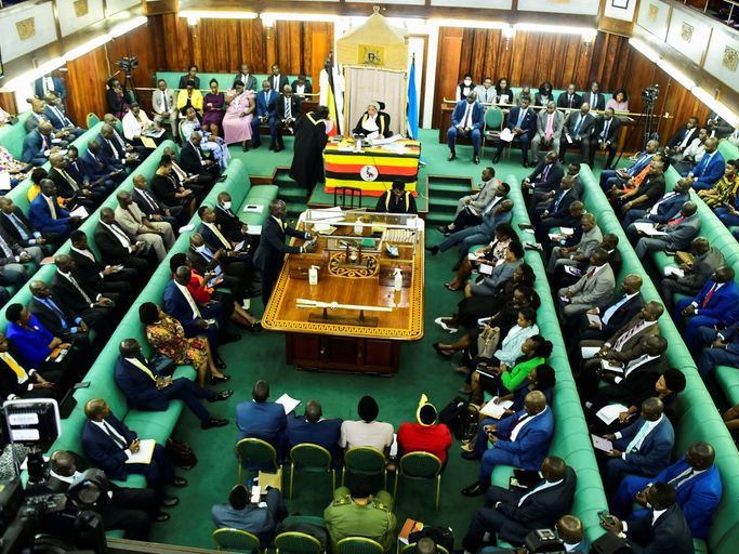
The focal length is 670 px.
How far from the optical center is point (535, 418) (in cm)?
573

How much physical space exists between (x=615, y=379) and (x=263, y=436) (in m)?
3.48

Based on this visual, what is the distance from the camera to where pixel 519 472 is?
570cm

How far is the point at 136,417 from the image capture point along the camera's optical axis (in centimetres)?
627

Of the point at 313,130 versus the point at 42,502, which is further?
the point at 313,130

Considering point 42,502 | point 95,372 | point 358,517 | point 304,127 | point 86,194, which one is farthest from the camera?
point 304,127

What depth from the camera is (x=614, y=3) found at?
1378 centimetres

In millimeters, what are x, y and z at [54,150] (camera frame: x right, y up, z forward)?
(-4672, 1870, 9774)

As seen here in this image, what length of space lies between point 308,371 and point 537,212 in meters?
4.67

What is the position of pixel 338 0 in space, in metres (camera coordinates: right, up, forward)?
(-0.67, 5.91, 14.22)

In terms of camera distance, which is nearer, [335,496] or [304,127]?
[335,496]

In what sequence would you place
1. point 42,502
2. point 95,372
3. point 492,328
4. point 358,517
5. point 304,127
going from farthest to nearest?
point 304,127 > point 492,328 > point 95,372 > point 358,517 > point 42,502

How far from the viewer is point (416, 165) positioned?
10910 mm

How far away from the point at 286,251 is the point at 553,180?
493 cm

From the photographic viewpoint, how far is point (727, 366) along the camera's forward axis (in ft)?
22.7

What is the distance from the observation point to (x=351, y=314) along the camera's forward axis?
7501 mm

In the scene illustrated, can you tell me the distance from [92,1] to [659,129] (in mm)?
11308

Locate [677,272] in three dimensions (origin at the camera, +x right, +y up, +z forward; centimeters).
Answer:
(380, 6, 830)

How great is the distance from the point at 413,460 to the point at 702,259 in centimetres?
469

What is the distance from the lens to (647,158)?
1096 cm

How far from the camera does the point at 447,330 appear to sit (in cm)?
853

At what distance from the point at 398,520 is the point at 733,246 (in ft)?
17.4

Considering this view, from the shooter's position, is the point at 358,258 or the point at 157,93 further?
the point at 157,93
